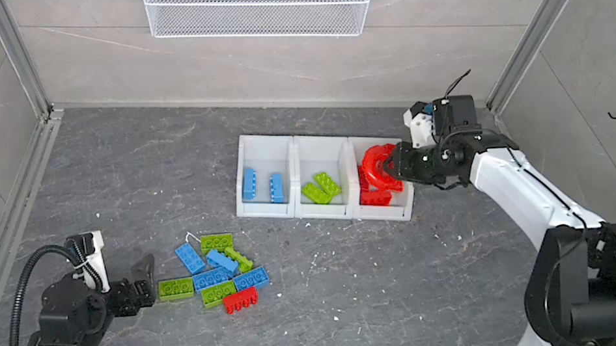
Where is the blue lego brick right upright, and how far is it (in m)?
(250, 175), 1.051 m
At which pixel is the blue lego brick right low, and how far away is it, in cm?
(277, 188), 103.1 cm
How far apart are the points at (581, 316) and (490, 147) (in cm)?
24.7
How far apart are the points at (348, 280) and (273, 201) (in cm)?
22.4
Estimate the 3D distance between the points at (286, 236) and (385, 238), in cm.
20.7
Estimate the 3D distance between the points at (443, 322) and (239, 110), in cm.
66.8
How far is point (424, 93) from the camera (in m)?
1.257
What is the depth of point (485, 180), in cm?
64.9
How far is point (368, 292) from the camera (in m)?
0.916
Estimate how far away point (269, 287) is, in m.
0.922
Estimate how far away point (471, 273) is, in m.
0.943
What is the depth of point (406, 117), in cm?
90.5
